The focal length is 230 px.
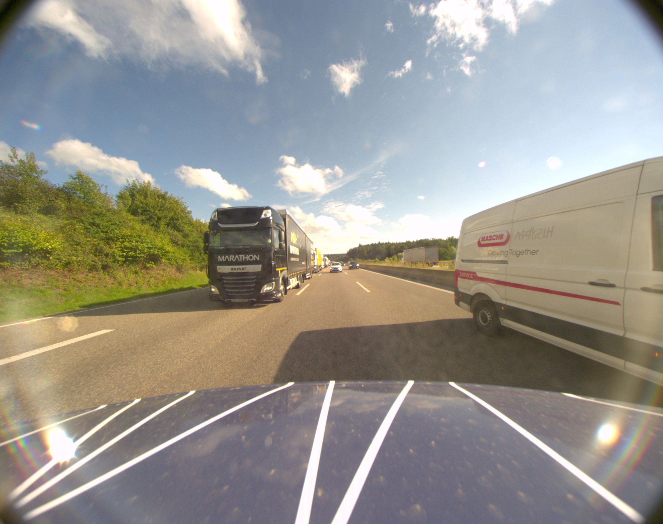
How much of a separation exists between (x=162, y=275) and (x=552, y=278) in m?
25.0

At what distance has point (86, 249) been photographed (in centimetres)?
1505

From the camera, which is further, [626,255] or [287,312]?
[287,312]

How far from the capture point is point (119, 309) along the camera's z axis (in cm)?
947

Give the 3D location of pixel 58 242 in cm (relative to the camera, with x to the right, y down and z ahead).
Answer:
(-1512, -122, 1286)

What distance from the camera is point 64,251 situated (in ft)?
45.3

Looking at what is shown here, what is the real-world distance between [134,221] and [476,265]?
94.1 feet

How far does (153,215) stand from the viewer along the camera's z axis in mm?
25566

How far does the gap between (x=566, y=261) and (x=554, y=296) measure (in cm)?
58

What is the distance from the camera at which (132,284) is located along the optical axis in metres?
16.6

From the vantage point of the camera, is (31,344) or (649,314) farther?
(31,344)

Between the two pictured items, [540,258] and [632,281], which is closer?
[632,281]

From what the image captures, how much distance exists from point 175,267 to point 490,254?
26446mm

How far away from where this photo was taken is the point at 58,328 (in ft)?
22.1

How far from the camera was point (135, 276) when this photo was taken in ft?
59.5

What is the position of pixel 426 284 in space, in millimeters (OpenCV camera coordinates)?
(6149, 1273, 15257)

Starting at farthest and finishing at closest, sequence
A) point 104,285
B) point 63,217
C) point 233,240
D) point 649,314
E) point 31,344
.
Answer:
point 63,217 > point 104,285 > point 233,240 > point 31,344 > point 649,314

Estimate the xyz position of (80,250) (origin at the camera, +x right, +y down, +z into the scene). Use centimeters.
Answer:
(-1594, -89, 1471)

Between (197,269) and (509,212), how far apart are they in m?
29.0

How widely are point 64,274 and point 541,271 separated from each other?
2120 centimetres

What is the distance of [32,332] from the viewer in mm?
6328

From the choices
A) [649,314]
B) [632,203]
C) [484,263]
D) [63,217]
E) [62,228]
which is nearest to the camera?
[649,314]

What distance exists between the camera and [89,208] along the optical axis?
19.3m
